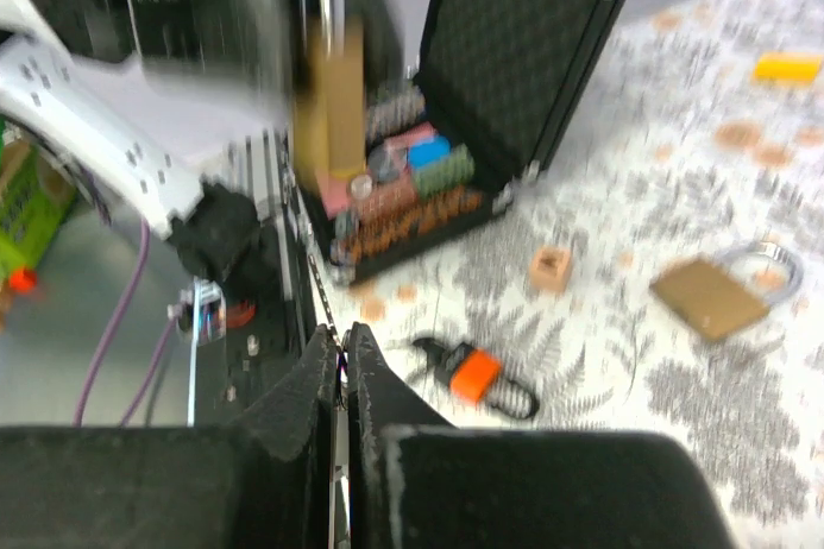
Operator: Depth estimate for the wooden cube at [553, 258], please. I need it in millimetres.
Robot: I'd estimate 463 mm.
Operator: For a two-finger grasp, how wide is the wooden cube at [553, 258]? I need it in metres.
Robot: roughly 0.034 m
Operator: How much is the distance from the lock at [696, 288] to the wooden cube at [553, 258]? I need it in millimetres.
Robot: Somewhere around 112 mm.
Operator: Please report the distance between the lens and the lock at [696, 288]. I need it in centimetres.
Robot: About 41.4 cm.
